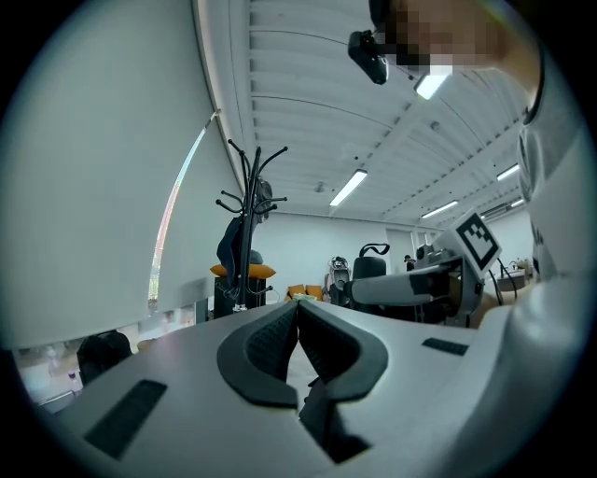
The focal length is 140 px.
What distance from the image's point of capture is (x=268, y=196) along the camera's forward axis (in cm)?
66.5

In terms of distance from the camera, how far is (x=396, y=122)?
51.83 inches

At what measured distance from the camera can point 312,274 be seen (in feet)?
11.314

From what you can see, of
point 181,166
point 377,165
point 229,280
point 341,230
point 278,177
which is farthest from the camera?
point 341,230

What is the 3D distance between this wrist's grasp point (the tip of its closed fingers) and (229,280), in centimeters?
44.7

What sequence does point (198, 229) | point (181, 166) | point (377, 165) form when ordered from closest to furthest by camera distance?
1. point (181, 166)
2. point (198, 229)
3. point (377, 165)

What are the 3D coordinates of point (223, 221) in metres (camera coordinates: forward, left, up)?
(1.790, 0.996, 0.187)

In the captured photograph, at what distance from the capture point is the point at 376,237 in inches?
159.37

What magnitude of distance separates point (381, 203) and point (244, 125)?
143.89 inches

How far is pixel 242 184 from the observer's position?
234.1cm

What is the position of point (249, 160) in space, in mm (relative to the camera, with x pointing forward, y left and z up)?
(1943, 715, 1155)

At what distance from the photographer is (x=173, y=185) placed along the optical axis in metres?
0.747

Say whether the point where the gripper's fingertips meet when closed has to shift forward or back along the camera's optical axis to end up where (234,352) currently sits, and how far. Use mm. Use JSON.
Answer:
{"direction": "back", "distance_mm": 66}

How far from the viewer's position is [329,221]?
3963 mm

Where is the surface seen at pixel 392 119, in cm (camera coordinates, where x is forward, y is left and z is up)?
(128.2, -123.6, 150.2)

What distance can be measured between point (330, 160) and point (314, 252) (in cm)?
225.2

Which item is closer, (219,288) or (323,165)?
(219,288)

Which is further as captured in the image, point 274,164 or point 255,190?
point 274,164

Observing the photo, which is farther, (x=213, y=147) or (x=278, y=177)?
(x=278, y=177)

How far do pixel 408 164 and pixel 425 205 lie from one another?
85.12 inches

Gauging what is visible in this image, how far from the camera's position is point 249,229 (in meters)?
0.558

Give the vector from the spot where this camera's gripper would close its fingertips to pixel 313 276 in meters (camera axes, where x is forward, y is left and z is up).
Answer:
(3.327, -0.435, -0.992)

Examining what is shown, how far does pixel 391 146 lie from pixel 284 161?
1.693 m

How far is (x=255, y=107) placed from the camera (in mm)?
1304

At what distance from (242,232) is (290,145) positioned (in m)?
1.921

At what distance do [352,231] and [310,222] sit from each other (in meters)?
1.299

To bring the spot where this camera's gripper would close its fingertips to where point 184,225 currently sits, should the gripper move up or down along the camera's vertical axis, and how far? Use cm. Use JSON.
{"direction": "up", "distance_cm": 13.1}
